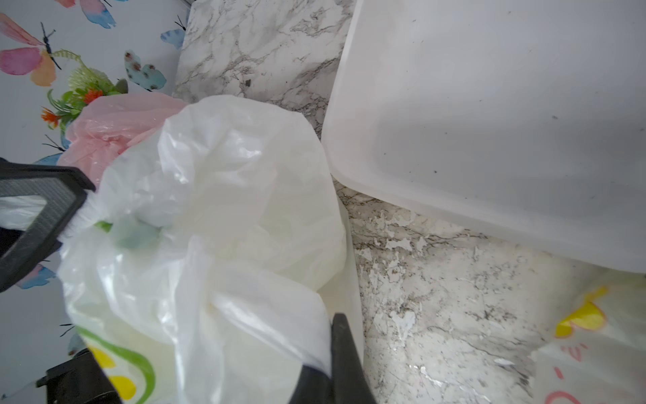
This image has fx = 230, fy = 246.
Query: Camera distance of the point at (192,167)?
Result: Approx. 10.7 centimeters
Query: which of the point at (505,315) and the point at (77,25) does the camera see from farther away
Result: The point at (77,25)
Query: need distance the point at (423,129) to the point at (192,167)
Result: Approx. 21.6 centimeters
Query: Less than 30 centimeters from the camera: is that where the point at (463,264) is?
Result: Yes
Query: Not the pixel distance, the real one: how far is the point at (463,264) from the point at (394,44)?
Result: Approx. 23.8 centimeters
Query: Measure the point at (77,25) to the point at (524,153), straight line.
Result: Approx. 81.6 centimeters
